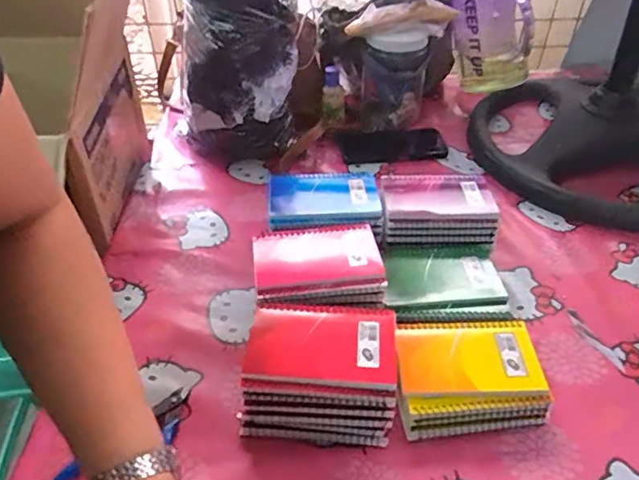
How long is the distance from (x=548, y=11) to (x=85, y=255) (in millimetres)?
957

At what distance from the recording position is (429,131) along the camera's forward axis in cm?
88.9

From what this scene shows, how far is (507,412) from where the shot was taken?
1.623ft

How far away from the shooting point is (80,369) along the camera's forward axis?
1.305 feet

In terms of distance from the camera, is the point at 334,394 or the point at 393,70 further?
the point at 393,70

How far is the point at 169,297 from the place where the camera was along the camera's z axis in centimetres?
63.3

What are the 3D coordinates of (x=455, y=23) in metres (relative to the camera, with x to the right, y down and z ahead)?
(0.239, -0.381, 0.932)

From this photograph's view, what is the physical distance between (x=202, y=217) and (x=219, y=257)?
0.080 m

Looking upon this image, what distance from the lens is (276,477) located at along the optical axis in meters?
0.484

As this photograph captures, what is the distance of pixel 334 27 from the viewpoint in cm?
85.1

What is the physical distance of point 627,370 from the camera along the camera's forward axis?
0.546m

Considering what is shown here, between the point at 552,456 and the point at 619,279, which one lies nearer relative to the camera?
the point at 552,456

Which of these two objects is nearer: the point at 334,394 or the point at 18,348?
the point at 18,348

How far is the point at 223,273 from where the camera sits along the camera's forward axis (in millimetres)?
654

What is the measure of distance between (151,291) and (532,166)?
0.536 metres

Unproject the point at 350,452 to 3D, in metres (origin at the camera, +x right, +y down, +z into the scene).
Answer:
(0.028, 0.186, 0.496)

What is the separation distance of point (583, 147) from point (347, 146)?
37.2cm

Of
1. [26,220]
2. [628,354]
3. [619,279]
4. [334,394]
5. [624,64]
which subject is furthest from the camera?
[624,64]

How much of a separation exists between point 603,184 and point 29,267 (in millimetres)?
761

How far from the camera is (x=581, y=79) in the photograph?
975mm

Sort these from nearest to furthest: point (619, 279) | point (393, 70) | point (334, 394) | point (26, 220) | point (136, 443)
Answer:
point (26, 220)
point (136, 443)
point (334, 394)
point (619, 279)
point (393, 70)

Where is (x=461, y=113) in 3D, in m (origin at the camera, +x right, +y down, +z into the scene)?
(0.258, -0.231, 0.972)

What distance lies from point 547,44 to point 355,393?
0.901 meters
